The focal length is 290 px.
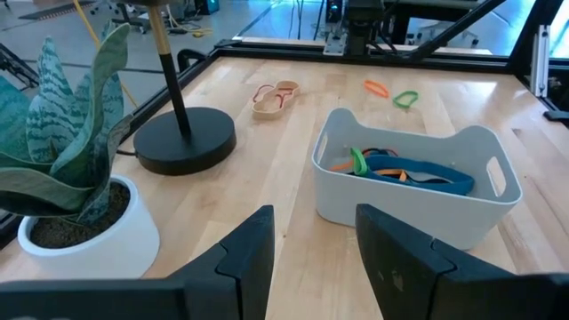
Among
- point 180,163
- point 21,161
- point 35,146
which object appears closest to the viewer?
point 21,161

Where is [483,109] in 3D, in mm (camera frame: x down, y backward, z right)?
(-99, -534, 368)

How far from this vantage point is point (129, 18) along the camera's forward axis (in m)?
3.61

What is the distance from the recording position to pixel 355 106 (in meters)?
0.55

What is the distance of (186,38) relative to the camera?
11.258ft

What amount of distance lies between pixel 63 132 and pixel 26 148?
3.5 centimetres

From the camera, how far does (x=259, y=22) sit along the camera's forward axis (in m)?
3.68

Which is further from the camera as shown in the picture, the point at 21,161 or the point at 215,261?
the point at 21,161

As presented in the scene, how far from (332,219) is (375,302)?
0.321 feet

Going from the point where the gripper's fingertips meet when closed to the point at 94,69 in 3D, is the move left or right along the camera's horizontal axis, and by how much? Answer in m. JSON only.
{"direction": "left", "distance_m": 0.115}

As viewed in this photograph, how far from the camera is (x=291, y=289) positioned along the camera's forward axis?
276 millimetres

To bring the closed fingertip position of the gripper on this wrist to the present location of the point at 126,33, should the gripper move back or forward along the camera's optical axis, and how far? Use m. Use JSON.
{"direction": "forward", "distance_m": 0.043}

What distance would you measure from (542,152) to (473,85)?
9.35 inches

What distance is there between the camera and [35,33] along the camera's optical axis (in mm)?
3698

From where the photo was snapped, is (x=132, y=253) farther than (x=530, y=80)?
No

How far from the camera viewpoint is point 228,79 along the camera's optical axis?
654 mm

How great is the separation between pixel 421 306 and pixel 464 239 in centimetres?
27.5

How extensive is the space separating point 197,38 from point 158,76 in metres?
0.97

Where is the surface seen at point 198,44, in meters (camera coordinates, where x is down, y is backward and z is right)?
(-1.361, -3.280, -1.009)

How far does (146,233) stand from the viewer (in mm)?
290

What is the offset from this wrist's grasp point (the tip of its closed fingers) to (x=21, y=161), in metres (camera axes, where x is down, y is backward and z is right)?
(-0.020, -0.069, -0.176)

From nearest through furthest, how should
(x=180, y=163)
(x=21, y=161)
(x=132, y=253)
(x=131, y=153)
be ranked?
(x=21, y=161) < (x=132, y=253) < (x=180, y=163) < (x=131, y=153)

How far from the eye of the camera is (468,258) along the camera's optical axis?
0.06 metres

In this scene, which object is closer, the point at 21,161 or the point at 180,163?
the point at 21,161

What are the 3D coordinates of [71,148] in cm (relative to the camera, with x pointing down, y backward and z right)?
(-0.9, -18.2, -13.8)

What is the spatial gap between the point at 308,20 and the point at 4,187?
3.80 meters

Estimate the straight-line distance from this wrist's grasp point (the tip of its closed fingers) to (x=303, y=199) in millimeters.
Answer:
259
